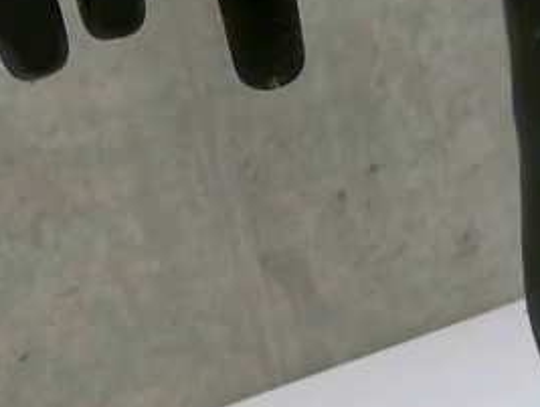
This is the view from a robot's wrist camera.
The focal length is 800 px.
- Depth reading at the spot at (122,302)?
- 26.7 inches
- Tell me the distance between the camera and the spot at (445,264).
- 30.1 inches
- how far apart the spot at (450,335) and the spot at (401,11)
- 11.9 inches
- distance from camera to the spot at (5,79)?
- 25.1 inches
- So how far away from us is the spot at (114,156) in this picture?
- 26.3 inches
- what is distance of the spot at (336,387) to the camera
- 26.9 inches
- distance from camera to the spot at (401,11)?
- 28.8 inches
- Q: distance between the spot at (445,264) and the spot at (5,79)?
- 17.0 inches
